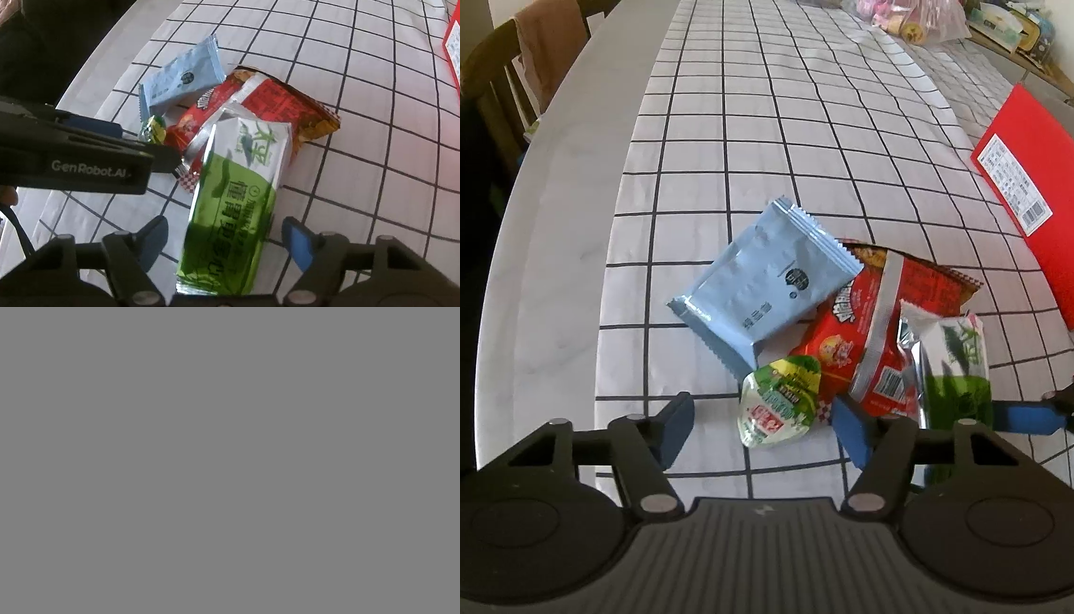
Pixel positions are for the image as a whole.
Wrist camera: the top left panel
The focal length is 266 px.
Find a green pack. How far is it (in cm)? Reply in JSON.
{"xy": [236, 209], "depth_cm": 14.3}
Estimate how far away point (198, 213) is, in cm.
14.8
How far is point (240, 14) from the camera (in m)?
0.269
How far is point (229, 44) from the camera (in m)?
0.248
